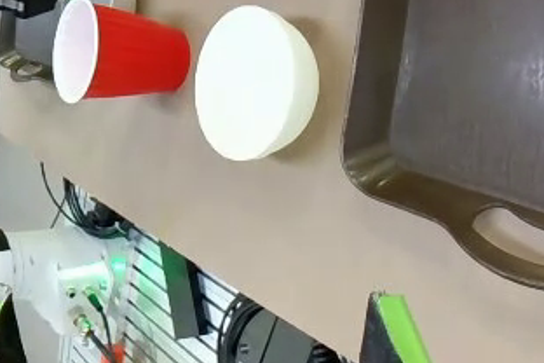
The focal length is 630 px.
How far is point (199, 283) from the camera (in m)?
0.820
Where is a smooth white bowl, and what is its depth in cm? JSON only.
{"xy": [258, 67], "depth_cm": 44.3}
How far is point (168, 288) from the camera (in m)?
0.838
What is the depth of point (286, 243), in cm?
47.7
